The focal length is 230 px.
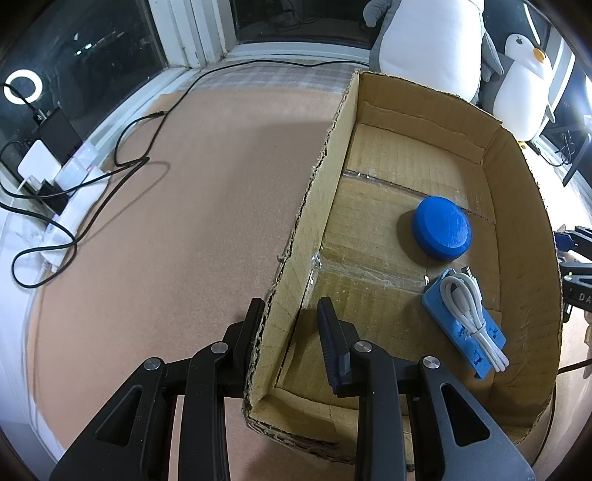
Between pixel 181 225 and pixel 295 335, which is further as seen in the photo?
pixel 181 225

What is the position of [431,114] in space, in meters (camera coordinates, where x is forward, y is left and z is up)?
(0.165, -0.139, 0.131)

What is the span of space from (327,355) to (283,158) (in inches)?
6.45

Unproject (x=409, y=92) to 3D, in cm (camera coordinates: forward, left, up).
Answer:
(15.7, -11.2, 14.6)

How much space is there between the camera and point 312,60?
1.019 feet

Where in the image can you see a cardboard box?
(525, 229)

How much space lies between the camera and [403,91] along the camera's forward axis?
0.16 meters

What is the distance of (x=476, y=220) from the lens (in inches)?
5.85

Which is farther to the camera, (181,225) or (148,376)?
(181,225)

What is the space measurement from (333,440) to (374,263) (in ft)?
0.35

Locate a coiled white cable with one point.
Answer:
(470,307)

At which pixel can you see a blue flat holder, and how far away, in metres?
(456,329), 0.103 metres

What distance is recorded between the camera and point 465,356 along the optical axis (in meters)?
0.10

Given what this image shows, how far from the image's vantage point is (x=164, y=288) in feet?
0.48

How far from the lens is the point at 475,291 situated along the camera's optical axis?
94mm

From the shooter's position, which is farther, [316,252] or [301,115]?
[301,115]

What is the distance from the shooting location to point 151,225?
0.17 metres

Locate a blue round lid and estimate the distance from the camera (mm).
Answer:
[442,231], 133 mm

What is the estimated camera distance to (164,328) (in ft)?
0.43

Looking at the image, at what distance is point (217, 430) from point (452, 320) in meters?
0.13

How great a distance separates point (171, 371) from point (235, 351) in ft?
0.09
